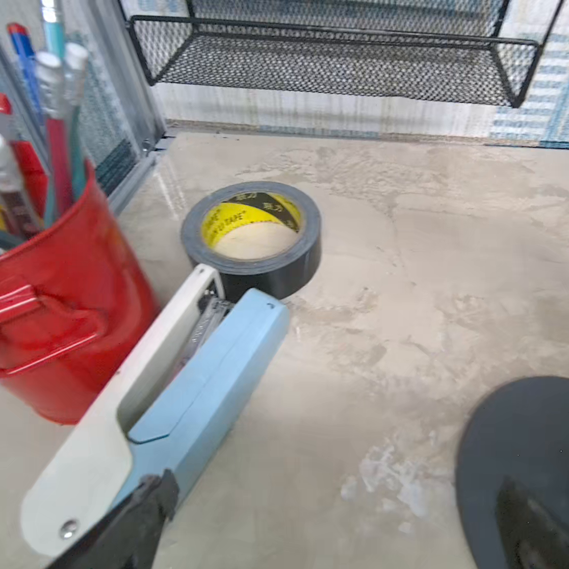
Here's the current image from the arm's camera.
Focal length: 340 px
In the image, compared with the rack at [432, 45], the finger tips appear lower.
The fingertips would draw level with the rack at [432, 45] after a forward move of 27.7 centimetres.
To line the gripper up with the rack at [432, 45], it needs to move 8.3 centimetres right.
